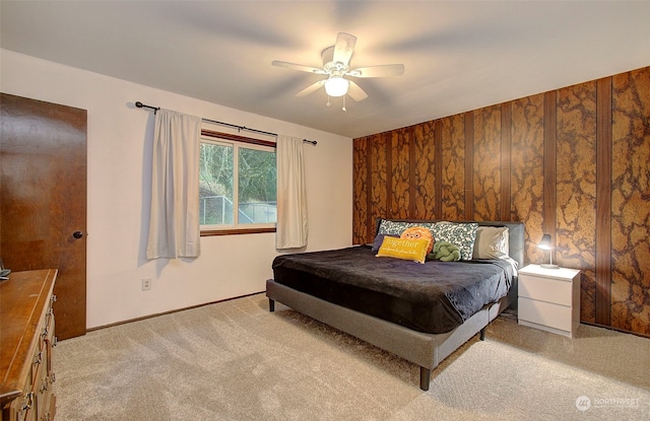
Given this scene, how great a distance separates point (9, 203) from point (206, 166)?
67.6 inches

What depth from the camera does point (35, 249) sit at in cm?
240

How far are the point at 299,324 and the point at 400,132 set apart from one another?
3.23 metres

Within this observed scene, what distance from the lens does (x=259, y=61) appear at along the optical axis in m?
2.49

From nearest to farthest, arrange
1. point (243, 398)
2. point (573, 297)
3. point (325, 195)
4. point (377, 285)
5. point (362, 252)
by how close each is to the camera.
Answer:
point (243, 398) → point (377, 285) → point (573, 297) → point (362, 252) → point (325, 195)

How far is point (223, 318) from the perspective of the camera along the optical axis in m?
3.03

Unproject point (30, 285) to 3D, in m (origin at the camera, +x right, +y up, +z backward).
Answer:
(-1.50, -0.38, -1.44)

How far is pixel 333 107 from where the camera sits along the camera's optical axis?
3.59 metres

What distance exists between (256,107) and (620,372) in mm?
4185

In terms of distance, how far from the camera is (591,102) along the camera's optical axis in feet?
9.30

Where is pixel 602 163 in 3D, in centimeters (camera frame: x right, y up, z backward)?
(272, 46, -278)

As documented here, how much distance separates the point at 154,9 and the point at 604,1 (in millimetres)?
2847

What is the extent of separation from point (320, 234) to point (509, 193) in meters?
2.71

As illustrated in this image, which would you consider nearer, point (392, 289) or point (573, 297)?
point (392, 289)

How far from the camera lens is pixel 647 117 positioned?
2.57 metres

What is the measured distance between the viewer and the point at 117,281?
2848mm

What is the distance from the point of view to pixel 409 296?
76.4 inches

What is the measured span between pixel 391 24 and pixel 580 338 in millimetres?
3122

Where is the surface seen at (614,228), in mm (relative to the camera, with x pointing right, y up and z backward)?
(2782, -175, -2721)

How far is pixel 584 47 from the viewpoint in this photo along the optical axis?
7.35 feet

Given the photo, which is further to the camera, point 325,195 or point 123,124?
point 325,195

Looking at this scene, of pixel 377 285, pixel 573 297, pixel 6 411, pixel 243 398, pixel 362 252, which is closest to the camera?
pixel 6 411

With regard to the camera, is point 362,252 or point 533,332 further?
point 362,252
